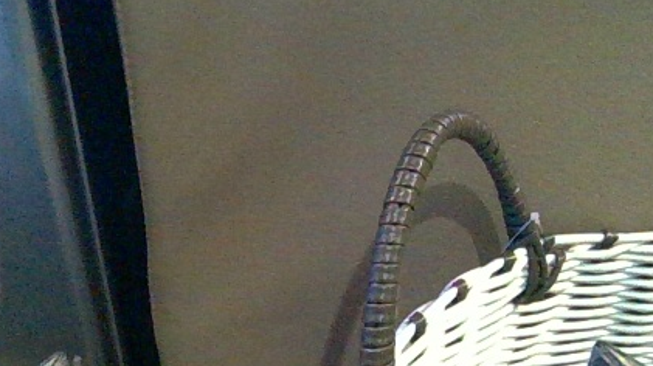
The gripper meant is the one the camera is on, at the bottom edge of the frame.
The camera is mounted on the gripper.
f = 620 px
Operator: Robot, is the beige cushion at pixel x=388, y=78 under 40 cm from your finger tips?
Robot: Yes
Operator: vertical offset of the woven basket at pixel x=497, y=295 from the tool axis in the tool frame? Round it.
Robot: 10 cm down
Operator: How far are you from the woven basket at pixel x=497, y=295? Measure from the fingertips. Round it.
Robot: 21 cm
